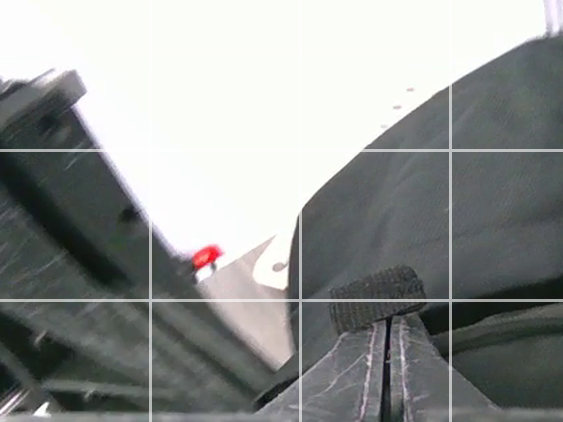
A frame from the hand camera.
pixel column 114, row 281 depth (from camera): 19cm
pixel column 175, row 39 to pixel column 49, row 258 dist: 60cm
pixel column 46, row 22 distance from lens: 68cm
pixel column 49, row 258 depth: 17cm
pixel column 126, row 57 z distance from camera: 72cm
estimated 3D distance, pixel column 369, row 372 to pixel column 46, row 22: 67cm
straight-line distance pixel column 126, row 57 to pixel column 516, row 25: 57cm
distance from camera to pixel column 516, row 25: 88cm
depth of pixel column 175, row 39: 73cm
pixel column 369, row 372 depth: 10cm
